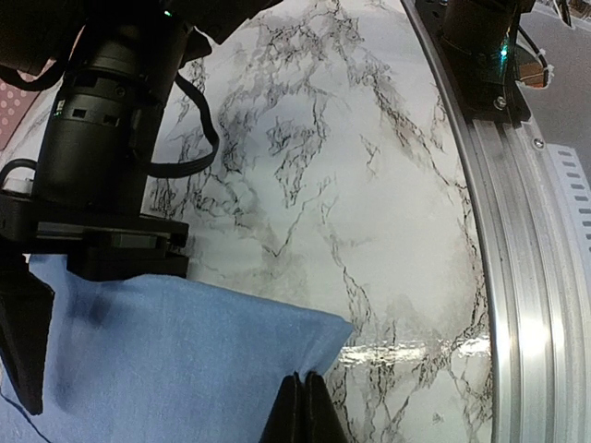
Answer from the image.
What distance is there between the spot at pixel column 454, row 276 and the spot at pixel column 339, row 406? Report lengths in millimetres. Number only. 99
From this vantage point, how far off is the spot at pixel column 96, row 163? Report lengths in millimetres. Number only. 110
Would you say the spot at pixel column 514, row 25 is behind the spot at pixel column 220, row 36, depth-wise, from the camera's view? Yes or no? Yes
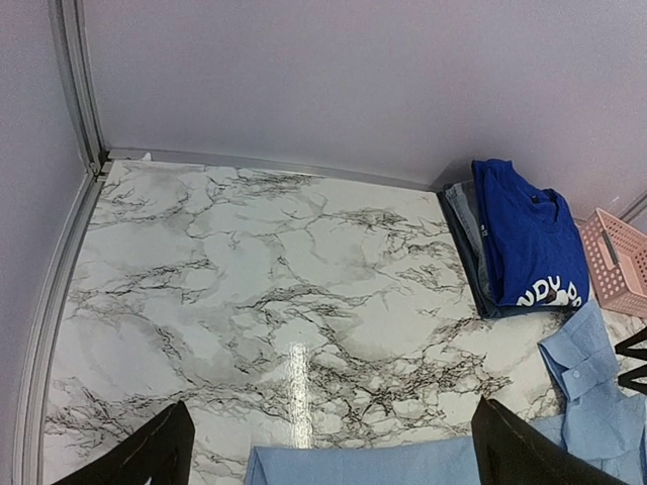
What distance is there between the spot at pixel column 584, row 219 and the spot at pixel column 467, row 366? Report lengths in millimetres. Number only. 607
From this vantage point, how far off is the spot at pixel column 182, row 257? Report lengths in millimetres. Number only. 369
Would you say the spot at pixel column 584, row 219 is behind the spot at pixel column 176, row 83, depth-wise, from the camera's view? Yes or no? Yes
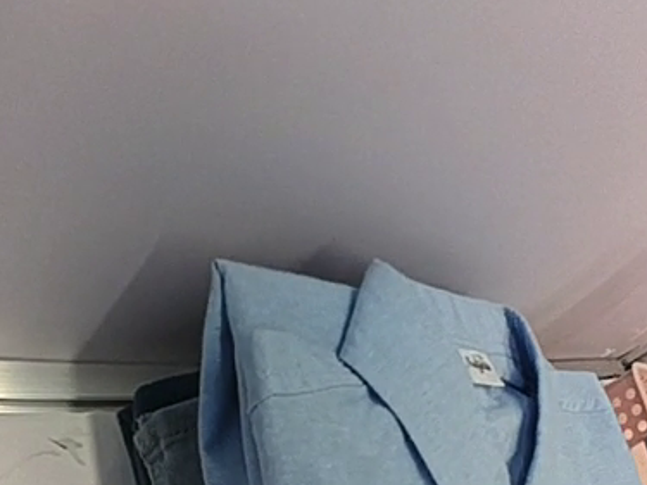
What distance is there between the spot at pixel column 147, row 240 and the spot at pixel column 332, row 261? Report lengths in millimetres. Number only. 87
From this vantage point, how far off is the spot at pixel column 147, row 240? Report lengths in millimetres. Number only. 213
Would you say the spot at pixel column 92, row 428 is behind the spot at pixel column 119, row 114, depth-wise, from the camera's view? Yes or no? Yes
